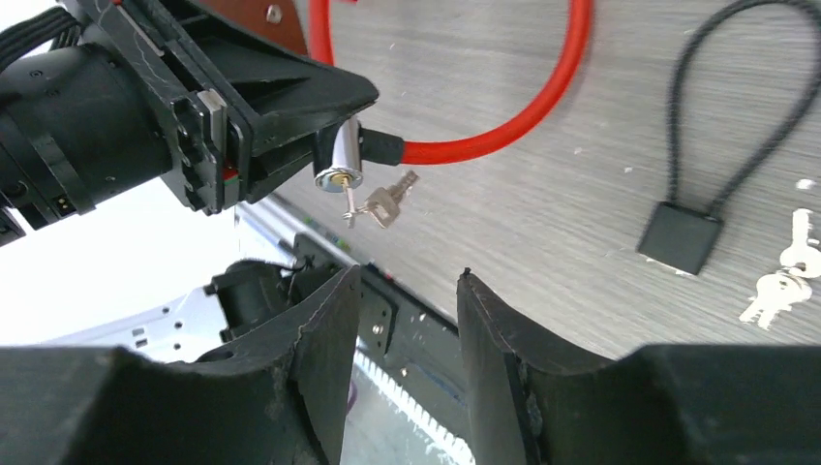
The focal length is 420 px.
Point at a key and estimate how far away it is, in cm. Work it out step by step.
Pixel: (799, 259)
Edge pixels: (800, 209), (800, 276)
Span in pixels = 276 - 209 = 67 px
True span ~ 3.3 cm
Distance = focal length * true span / span in pixels = 420 * 3.3 / 67 = 20.7 cm
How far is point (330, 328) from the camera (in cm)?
9.9
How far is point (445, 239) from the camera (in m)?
0.376
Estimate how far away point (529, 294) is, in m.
0.322
